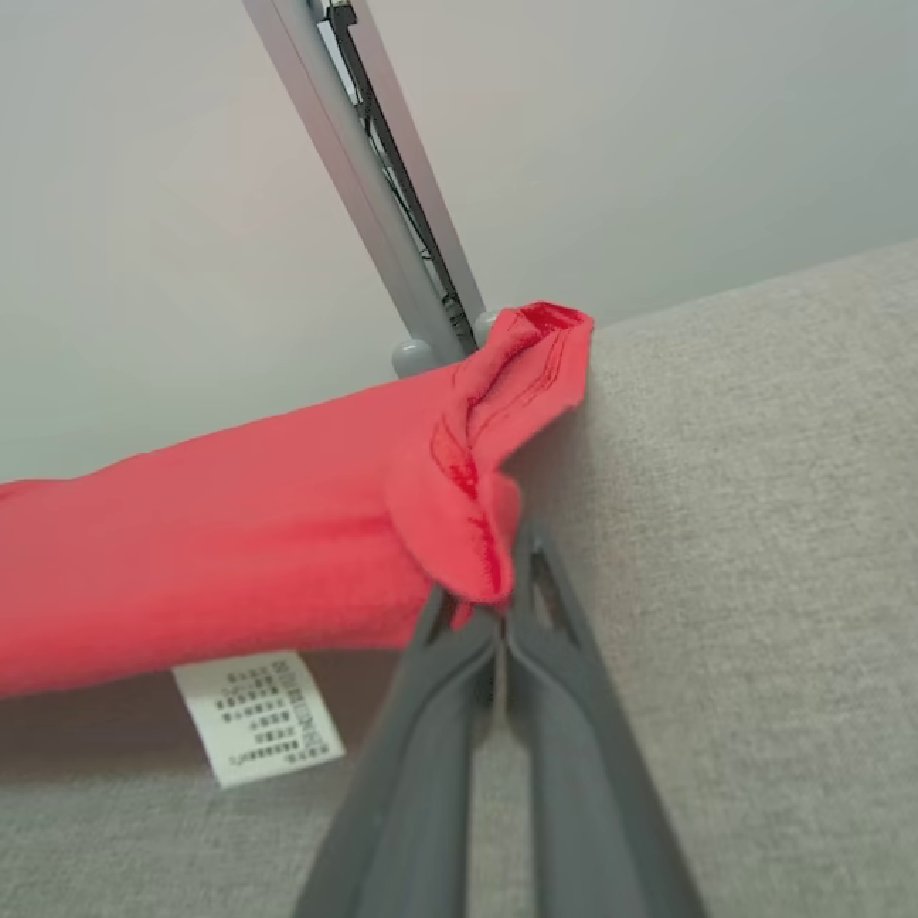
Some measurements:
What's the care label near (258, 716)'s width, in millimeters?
It measures about 25 mm.
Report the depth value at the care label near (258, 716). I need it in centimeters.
About 13.0 cm from the camera.
